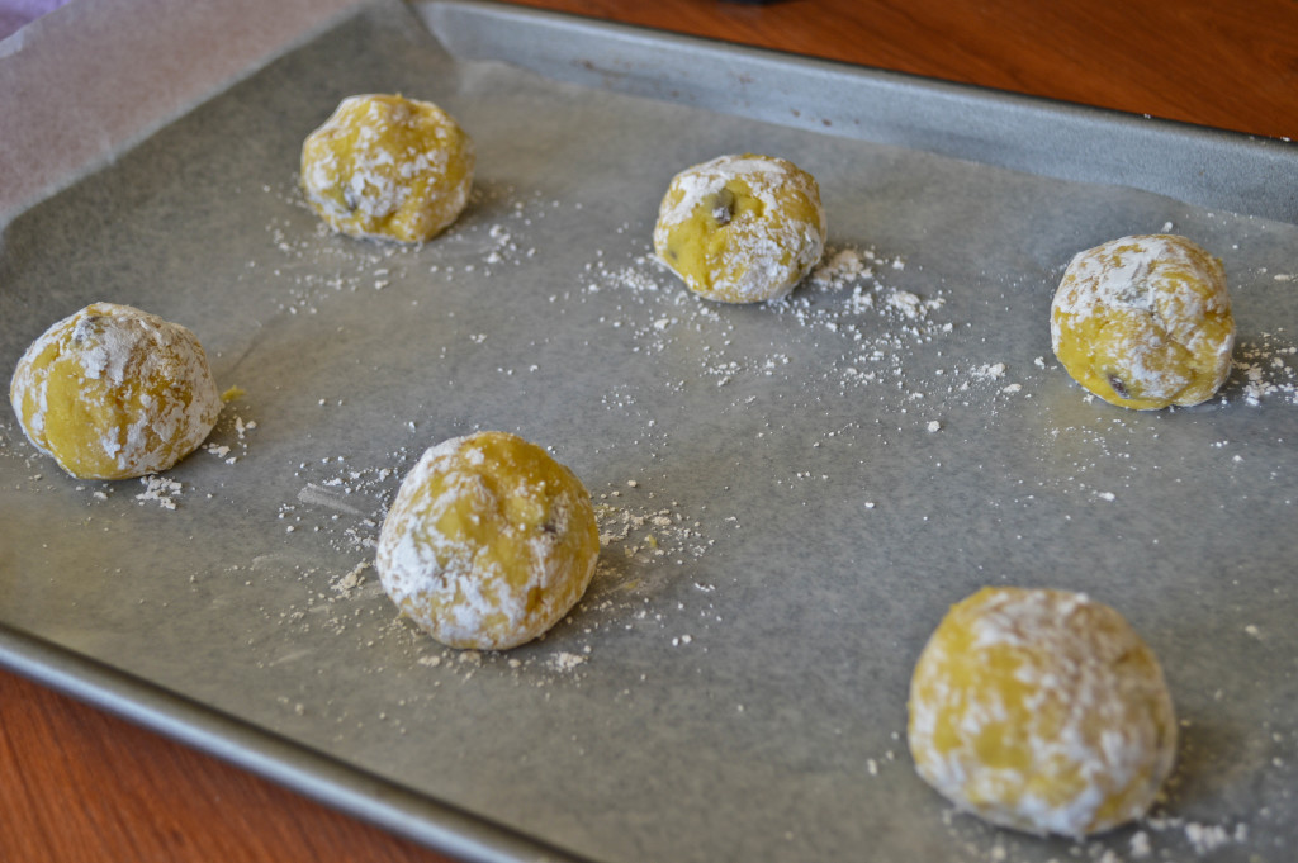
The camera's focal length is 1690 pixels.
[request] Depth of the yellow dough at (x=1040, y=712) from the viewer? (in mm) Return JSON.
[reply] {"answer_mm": 251}
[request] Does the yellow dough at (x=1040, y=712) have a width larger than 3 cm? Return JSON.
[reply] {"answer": true}
